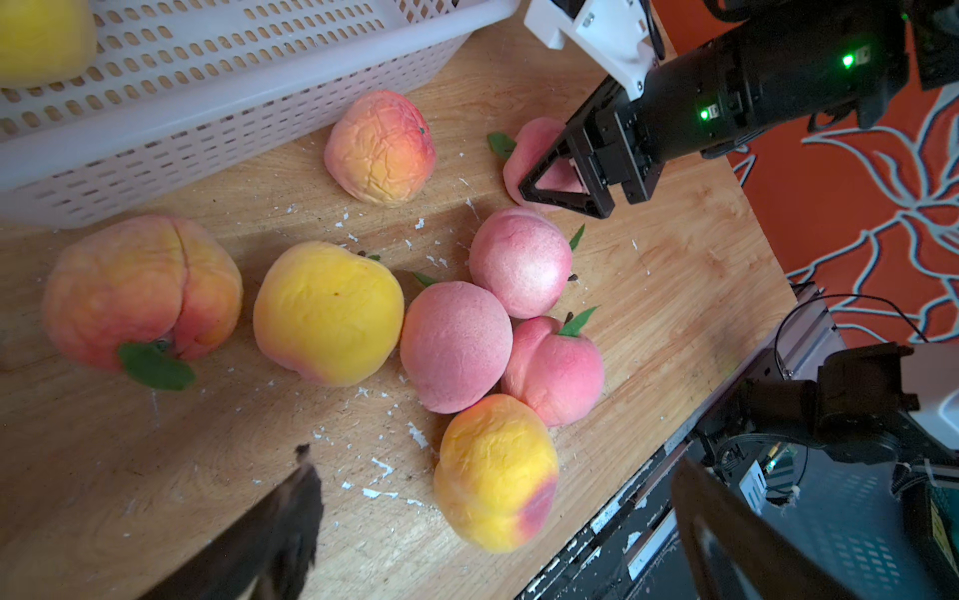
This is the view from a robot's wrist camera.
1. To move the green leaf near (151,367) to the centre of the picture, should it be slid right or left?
right
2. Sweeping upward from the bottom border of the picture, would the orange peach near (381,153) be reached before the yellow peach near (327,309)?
no
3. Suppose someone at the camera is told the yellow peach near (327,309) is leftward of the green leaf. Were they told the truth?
no
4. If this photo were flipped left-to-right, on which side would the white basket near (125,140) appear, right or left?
right
